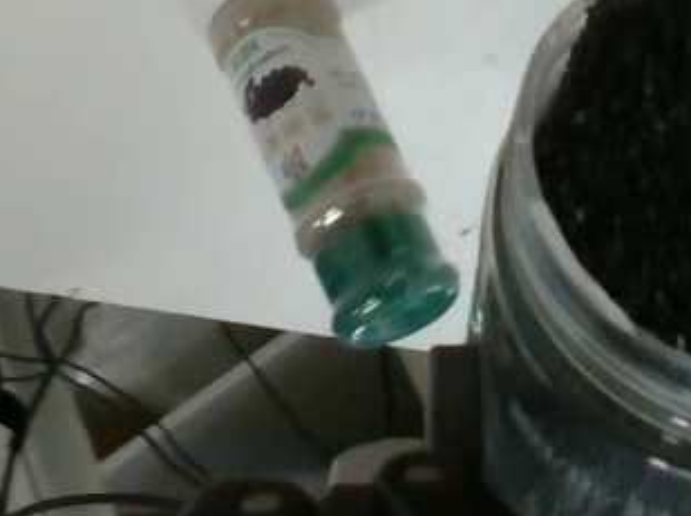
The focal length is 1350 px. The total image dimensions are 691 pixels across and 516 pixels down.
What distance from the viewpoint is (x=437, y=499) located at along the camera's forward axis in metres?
0.137

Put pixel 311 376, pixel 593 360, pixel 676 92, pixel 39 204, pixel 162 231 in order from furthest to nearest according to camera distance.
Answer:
1. pixel 311 376
2. pixel 162 231
3. pixel 39 204
4. pixel 676 92
5. pixel 593 360

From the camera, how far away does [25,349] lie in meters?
0.843

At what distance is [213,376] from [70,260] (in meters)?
1.190

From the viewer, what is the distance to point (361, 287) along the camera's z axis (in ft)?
1.144

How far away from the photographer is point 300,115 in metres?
0.368

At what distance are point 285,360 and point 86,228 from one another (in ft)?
3.291

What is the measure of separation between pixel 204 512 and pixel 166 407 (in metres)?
1.576

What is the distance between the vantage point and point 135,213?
463 millimetres

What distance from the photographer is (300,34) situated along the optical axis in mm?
377

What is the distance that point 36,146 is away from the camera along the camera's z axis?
16.12 inches

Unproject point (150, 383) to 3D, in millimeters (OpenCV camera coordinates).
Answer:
(-232, 151, 1656)

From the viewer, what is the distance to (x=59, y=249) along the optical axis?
0.465 m

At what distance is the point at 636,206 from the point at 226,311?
39.1 centimetres

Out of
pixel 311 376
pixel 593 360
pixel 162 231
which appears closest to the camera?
pixel 593 360

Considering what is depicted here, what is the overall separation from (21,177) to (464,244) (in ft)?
0.762

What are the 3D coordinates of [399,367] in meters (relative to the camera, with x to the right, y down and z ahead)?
(0.057, 0.117, 1.439)

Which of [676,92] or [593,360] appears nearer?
[593,360]

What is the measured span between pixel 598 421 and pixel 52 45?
251 millimetres

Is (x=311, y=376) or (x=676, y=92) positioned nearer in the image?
(x=676, y=92)

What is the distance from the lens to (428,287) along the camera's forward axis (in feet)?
1.145

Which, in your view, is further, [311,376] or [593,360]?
[311,376]

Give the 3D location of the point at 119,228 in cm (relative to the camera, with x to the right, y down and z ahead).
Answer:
(-7.6, -1.0, 46.9)
